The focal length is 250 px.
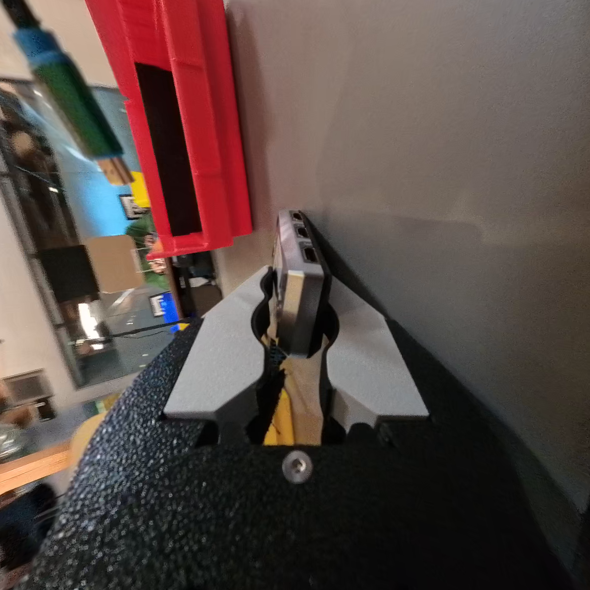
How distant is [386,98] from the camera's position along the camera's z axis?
88 millimetres

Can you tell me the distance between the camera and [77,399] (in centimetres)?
342.5

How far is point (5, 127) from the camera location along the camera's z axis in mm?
2762

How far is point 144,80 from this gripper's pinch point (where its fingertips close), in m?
0.318

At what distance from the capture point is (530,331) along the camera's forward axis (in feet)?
0.213

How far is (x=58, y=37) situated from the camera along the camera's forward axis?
9.096 ft

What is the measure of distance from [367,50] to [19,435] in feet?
13.257

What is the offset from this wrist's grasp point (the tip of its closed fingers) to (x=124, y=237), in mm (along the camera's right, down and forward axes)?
(-1054, -339, 1376)

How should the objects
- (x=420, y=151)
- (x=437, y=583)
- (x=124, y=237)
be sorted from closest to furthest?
(x=437, y=583)
(x=420, y=151)
(x=124, y=237)

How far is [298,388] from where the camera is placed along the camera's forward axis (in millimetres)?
239

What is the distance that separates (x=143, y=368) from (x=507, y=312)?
4.536 metres

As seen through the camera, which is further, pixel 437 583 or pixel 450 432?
pixel 450 432

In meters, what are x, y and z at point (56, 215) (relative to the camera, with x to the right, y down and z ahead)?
(-2.972, -0.988, 3.079)

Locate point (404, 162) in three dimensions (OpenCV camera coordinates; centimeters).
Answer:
(3.9, -4.7, 8.7)

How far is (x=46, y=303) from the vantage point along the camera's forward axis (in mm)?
3151

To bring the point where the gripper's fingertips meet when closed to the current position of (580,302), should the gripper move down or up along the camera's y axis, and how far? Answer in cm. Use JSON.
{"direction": "down", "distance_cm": 1.7}

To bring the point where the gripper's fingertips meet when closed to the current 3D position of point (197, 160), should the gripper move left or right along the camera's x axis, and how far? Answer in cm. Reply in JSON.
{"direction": "left", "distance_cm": 8.1}

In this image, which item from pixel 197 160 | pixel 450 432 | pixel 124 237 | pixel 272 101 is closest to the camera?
pixel 450 432

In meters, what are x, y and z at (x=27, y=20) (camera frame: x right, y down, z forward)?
(-0.074, -0.076, 0.068)

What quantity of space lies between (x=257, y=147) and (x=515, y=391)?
22.4cm

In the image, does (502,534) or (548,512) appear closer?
(502,534)

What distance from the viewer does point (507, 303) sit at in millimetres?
68

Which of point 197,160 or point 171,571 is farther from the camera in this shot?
point 197,160

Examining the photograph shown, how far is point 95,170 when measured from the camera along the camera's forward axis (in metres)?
3.129

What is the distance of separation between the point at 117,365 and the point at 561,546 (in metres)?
4.622

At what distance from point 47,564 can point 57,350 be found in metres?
4.488
